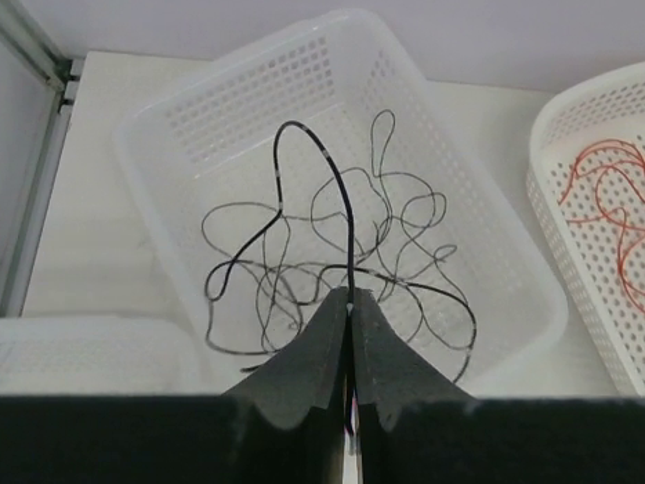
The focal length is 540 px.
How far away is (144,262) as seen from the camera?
545 millimetres

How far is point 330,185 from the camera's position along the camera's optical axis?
551mm

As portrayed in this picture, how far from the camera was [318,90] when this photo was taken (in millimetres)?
554

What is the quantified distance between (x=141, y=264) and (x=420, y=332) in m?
0.28

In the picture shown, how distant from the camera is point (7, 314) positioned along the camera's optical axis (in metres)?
0.55

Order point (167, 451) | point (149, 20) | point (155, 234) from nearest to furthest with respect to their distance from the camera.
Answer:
point (167, 451) < point (155, 234) < point (149, 20)

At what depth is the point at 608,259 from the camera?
1.720 feet

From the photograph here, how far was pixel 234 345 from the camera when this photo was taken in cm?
51.0

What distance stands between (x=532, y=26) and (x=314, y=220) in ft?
0.91

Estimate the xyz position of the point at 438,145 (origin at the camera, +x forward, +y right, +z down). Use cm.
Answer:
(47.9, 10.4, -8.6)

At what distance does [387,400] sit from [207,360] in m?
0.36

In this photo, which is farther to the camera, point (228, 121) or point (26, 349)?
point (228, 121)

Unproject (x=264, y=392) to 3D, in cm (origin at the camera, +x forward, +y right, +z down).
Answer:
(7.9, -0.8, 2.2)

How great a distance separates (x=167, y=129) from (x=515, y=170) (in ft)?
1.15

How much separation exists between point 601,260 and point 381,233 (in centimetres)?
22.2

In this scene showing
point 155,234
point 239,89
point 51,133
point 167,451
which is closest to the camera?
point 167,451

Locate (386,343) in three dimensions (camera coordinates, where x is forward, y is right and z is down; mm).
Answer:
(101, 12, 19)

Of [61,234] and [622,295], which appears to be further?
[61,234]

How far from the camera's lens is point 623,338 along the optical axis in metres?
0.50

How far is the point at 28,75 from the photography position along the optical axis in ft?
2.00

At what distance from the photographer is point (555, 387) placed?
0.50 m

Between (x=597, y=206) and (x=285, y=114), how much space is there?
0.34 meters

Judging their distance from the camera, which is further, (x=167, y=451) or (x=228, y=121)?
(x=228, y=121)
